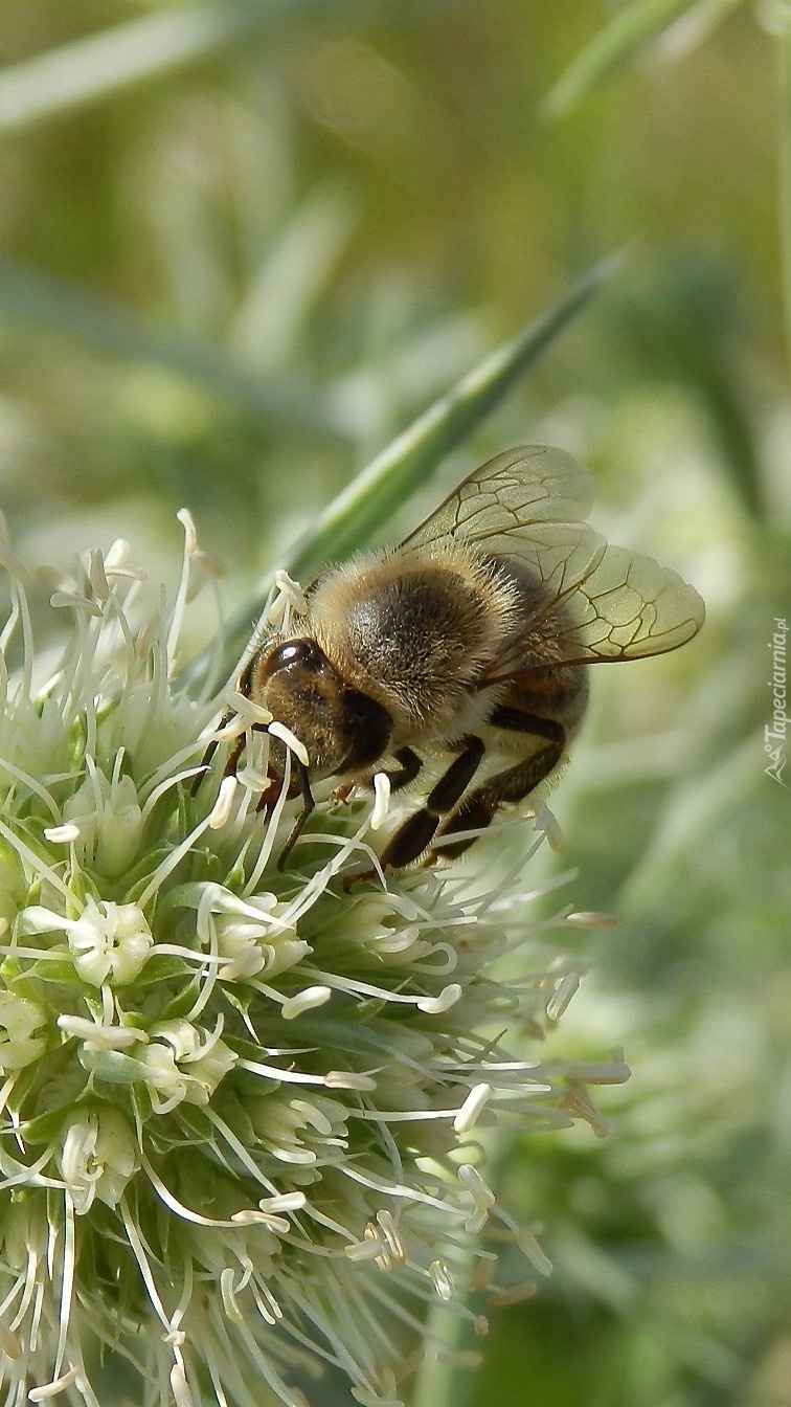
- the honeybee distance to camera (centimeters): 5.8
